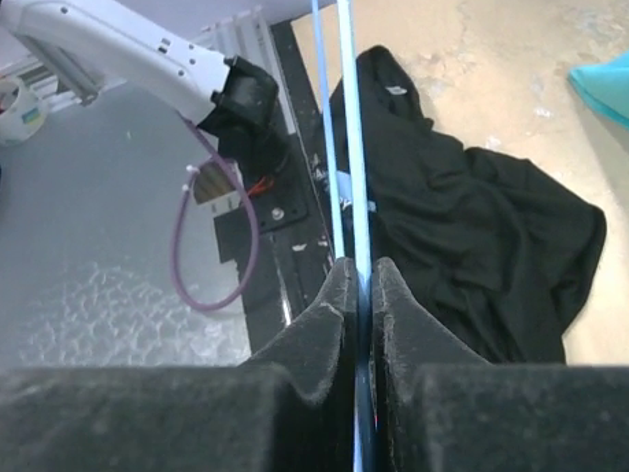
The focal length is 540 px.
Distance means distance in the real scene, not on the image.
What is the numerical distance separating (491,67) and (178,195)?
16.88 inches

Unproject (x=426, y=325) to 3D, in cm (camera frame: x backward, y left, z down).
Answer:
(-9.3, -2.0, 1.6)

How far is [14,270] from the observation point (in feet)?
2.447

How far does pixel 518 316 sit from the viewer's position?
449 millimetres

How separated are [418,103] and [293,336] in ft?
1.854

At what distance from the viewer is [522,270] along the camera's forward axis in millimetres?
462

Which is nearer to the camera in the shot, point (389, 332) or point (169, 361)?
point (389, 332)

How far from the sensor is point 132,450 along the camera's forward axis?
33mm

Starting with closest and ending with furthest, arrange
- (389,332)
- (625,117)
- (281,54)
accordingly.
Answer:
1. (389,332)
2. (625,117)
3. (281,54)

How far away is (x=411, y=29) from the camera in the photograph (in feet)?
2.356

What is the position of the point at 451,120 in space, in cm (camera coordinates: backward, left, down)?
(-63.2, -16.6, -14.0)

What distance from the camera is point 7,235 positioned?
0.781 metres

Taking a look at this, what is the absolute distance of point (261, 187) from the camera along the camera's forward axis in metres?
0.665

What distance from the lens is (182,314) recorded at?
0.628 meters

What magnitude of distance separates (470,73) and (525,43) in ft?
0.264

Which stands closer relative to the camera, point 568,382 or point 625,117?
point 568,382

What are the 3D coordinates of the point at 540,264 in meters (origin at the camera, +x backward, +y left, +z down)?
(-0.478, -0.208, 0.026)

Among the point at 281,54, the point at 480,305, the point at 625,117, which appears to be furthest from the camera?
the point at 281,54

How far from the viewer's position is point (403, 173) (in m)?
0.565

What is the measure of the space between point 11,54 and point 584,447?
1161mm

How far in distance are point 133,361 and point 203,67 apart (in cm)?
32.8

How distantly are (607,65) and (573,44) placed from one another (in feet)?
0.376
